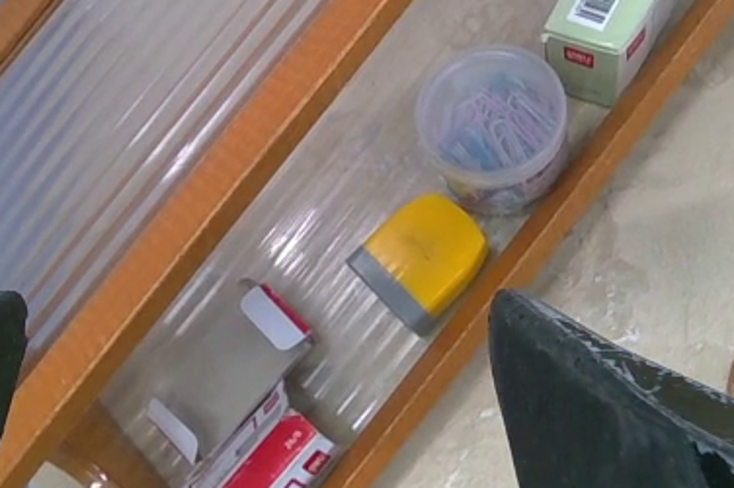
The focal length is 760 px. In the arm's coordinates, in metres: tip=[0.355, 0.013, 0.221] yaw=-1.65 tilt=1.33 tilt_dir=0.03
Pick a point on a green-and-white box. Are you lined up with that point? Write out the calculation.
Green-and-white box: pixel (610, 16)
Spot straight below the gripper: (475, 444)
Gap right in the image ≈ 0.084 m
Gap up in the image ≈ 0.147 m
Image right, in the arm's axes = (cos(yaw), sin(yaw)) = (cos(-1.65), sin(-1.65)) = (-0.079, -0.997)
Image up, in the arm's axes = (-sin(yaw), cos(yaw)) = (0.997, -0.079)
Move = gap right * image right + gap up * image up = 0.084 * (-0.079, -0.997) + 0.147 * (0.997, -0.079) = (0.140, -0.095) m
New position = tip + move = (0.355, 0.013) + (0.140, -0.095) = (0.495, -0.082) m
Length of the move = sqrt(0.140^2 + (-0.095)^2) = 0.169 m
Lined up (within 0.02 m)? 0.169 >= 0.02, so no
